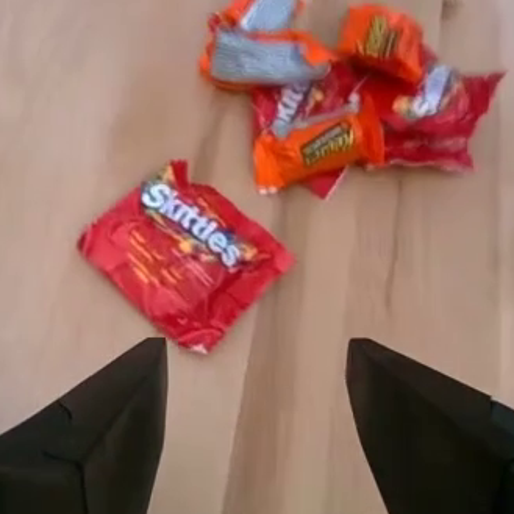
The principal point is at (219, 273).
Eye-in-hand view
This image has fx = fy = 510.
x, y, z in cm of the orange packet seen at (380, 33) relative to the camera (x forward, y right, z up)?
(30.6, 9.7, 14.6)
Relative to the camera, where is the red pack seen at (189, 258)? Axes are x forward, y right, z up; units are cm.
(24.7, -1.5, 0.7)
